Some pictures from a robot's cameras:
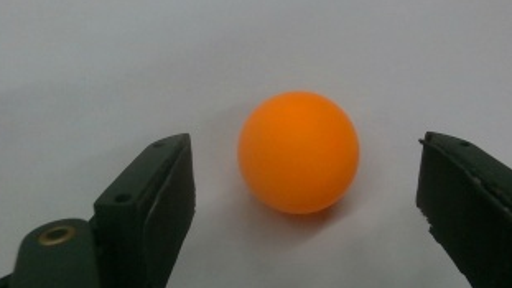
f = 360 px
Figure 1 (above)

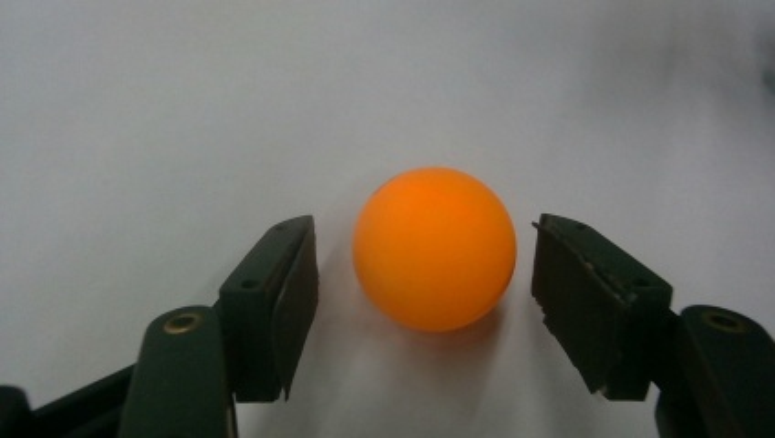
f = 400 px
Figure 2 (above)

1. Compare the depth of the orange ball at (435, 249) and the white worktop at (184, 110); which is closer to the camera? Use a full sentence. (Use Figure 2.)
Looking at the orange ball at (435, 249) and the white worktop at (184, 110), what sits nearer the lens is the orange ball.
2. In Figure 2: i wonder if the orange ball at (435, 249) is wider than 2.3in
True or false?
false
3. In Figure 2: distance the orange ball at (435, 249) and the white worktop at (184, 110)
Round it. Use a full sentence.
The real-world distance between the orange ball at (435, 249) and the white worktop at (184, 110) is approximately 5in.
